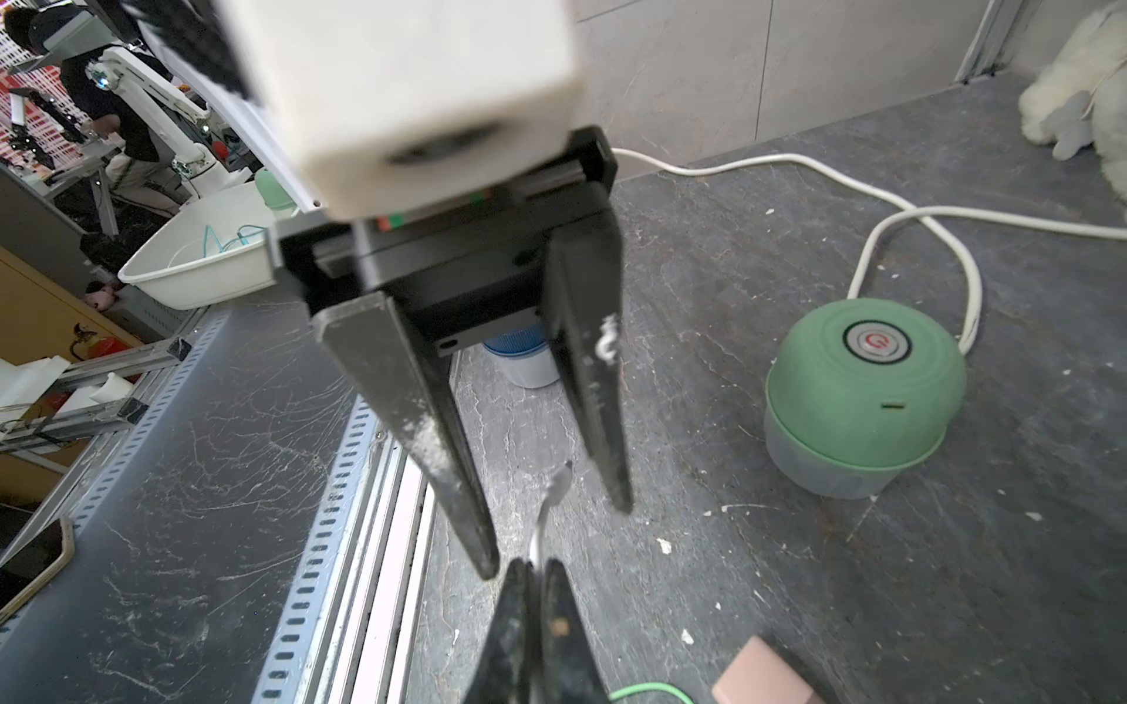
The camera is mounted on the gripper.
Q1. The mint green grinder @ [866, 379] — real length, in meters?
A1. 0.12m

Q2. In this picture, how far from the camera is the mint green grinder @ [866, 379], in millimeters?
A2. 202mm

